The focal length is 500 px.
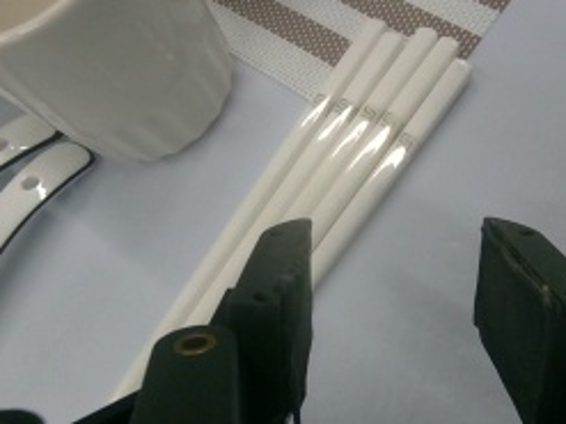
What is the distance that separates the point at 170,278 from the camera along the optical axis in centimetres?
16.4

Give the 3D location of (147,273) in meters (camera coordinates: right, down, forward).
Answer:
(-0.042, 0.020, 0.167)

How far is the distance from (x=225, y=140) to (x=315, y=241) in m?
0.049

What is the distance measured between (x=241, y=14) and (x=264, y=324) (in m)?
0.148

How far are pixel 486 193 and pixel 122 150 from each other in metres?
0.114

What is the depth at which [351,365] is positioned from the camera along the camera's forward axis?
140 millimetres

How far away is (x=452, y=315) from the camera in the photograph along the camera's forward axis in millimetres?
135

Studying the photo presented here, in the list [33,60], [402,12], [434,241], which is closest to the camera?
[33,60]

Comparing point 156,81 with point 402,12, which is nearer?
point 156,81

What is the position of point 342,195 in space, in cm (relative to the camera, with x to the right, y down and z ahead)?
(1.9, -0.5, 15.1)

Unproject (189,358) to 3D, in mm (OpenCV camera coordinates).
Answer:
(-12, 19, 65)

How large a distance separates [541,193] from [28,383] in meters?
0.169

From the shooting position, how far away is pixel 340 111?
0.519 feet

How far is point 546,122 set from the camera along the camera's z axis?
0.470ft

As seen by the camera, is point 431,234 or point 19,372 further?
point 19,372

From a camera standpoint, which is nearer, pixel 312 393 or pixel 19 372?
pixel 312 393

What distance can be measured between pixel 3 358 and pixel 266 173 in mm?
104

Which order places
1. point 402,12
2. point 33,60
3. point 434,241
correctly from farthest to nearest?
1. point 402,12
2. point 434,241
3. point 33,60

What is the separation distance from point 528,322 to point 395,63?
0.108m

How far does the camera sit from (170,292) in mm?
162

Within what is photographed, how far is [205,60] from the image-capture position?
0.156m

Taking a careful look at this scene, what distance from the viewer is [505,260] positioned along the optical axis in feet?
0.253

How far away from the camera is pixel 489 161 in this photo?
14.5 cm
